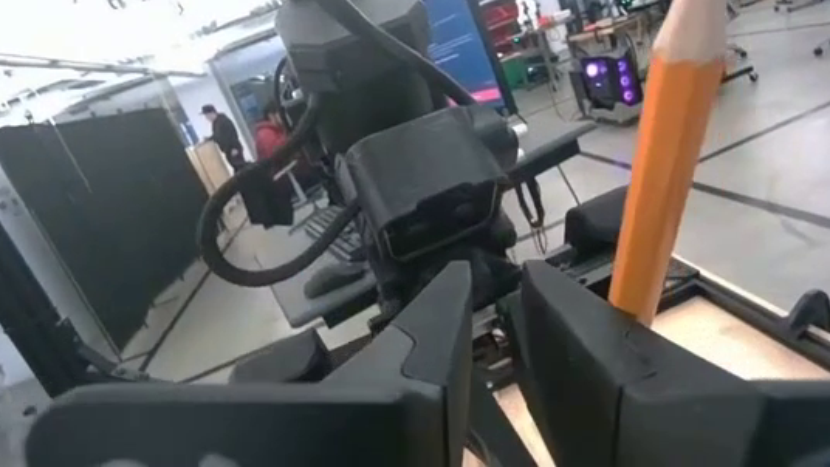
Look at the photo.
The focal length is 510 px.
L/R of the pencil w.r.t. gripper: Right
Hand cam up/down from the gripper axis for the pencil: Up
